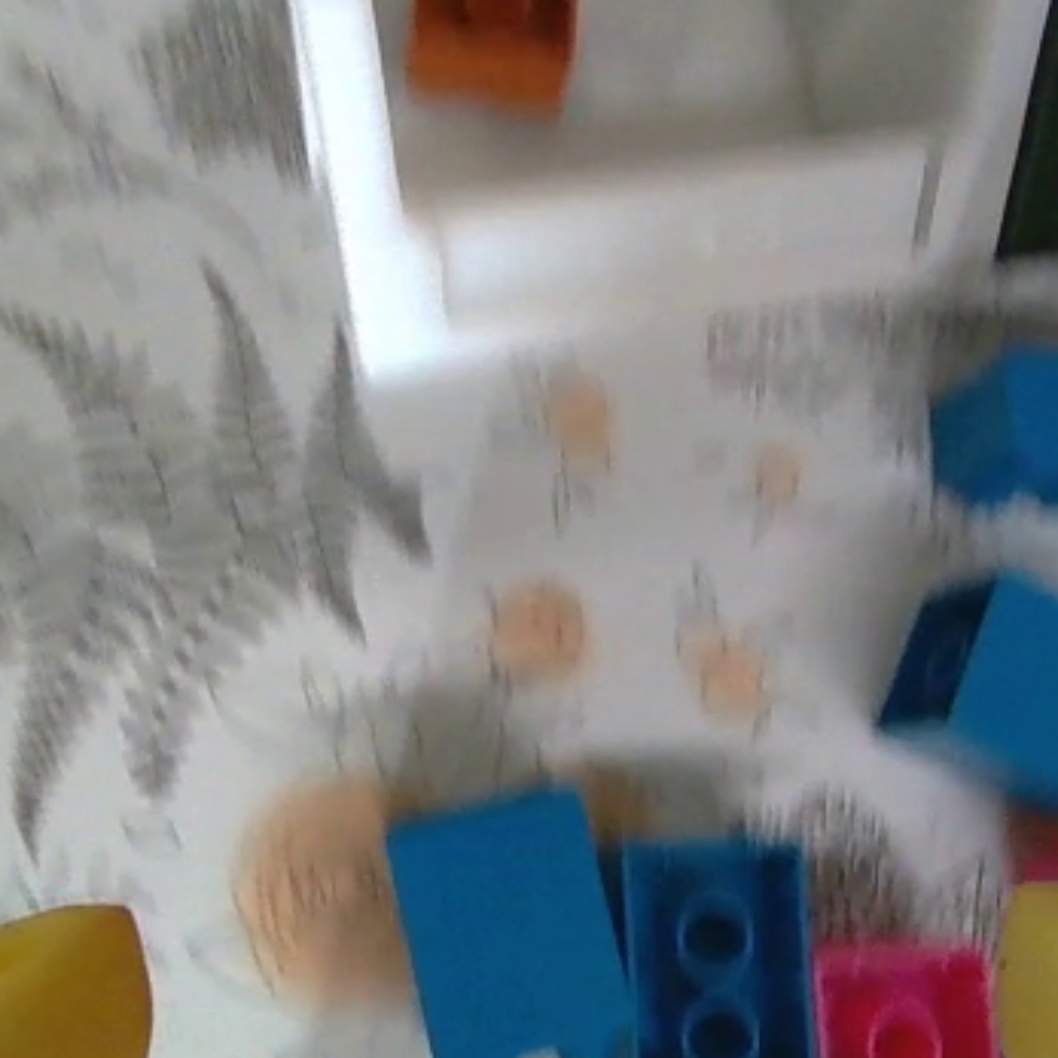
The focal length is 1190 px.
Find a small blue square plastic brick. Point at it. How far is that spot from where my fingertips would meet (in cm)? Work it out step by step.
Where the fingertips would meet: at (572, 955), depth ≈ 9.4 cm
Small blue square plastic brick: at (501, 900), depth ≈ 18.5 cm
Forward = object depth - fingertip depth = 18.5 - 9.4 = 9.1 cm
Right of the fingertips ≈ -0.9 cm
Down from the fingertips ≈ 2.5 cm
Straight-line distance = √(forward² + right² + down²) = √(9.1² + (-0.9)² + 2.5²) = 9.5 cm
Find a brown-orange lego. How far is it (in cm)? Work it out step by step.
Location: (495, 16)
Edges: (416, 1), (573, 21)
Apparent span = √((573 - 416)² + (21 - 1)²) = 158 px
Actual span ≈ 3.1 cm
Depth = focal length × actual span / apparent span = 1190 × 3.1 / 158 = 23.3 cm
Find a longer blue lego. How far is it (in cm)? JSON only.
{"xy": [1050, 425], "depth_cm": 21.8}
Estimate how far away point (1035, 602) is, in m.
0.209
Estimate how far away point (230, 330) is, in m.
0.231
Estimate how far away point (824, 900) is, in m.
0.224
